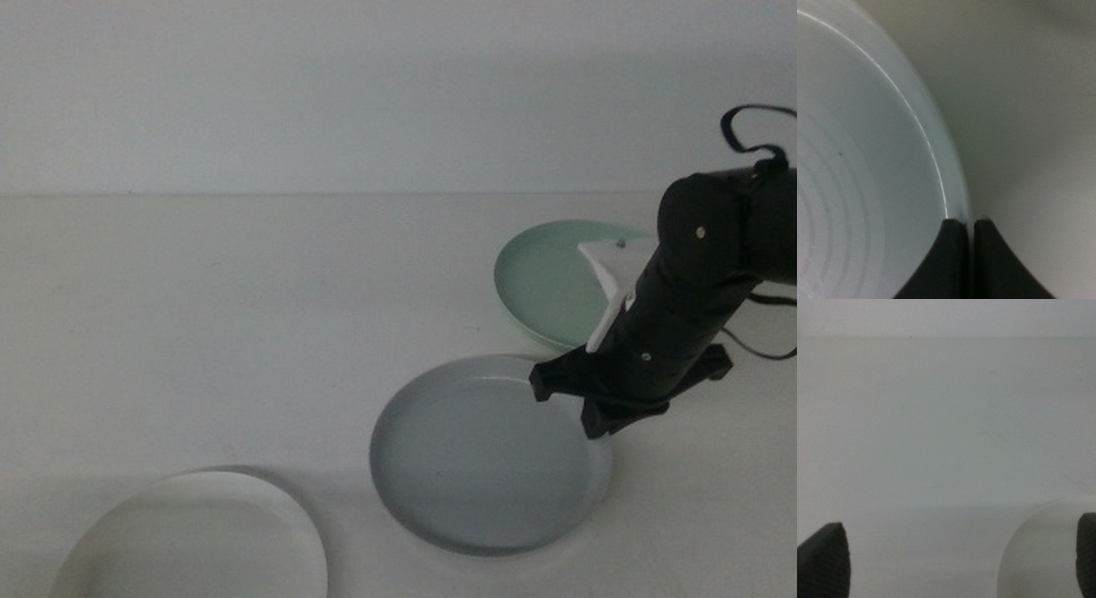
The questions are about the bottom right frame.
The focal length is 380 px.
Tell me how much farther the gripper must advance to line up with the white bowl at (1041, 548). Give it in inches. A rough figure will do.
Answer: 5 inches
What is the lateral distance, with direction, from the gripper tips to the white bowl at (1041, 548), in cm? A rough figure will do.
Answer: right: 6 centimeters
